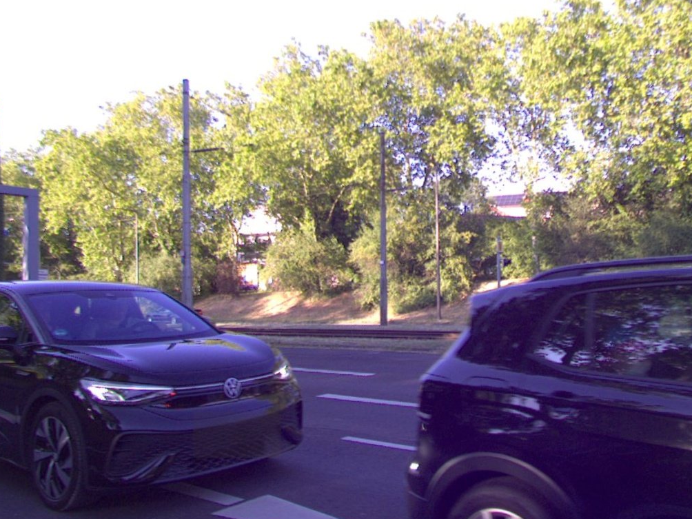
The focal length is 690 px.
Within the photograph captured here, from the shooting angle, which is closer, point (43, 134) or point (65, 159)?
point (65, 159)

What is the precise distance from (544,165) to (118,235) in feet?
157

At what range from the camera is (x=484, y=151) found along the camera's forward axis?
4586 cm

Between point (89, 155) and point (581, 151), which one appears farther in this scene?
point (89, 155)

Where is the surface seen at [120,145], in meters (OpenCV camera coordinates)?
(-20.23, -10.02, 66.51)

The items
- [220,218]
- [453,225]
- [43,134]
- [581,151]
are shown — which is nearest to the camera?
[581,151]

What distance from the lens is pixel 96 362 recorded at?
538 centimetres

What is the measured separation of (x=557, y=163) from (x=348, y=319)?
18.9 meters

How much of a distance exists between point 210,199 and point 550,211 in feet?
93.8

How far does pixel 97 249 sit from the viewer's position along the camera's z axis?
76995mm

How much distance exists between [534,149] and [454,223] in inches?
467

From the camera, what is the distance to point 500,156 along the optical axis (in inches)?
1789

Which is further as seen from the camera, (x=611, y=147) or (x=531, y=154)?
(x=531, y=154)

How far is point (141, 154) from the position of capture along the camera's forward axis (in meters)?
69.3

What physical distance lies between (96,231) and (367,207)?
1290 inches

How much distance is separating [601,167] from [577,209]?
4971 millimetres

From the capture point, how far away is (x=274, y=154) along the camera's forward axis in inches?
1947

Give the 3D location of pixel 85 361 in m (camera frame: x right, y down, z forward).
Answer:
(-1.90, 0.74, 5.36)

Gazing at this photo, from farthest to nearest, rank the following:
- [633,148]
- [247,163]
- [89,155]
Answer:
1. [89,155]
2. [247,163]
3. [633,148]

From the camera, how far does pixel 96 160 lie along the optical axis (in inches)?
2624

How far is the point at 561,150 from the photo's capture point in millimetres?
45809

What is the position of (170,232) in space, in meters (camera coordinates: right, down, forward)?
(-17.20, -2.53, 71.58)

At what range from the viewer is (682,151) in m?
33.5
